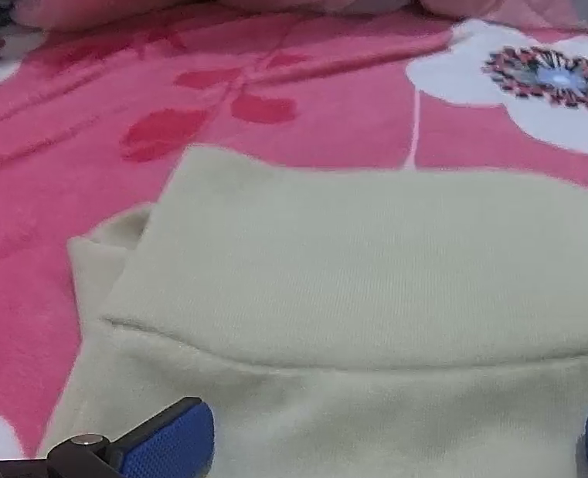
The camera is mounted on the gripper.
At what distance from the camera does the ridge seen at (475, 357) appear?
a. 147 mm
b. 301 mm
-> a
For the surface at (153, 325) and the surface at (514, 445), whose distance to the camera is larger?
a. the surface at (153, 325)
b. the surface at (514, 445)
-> a
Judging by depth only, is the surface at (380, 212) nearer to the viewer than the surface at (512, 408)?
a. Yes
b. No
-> b
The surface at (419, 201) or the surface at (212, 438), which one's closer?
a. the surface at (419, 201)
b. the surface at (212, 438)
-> b
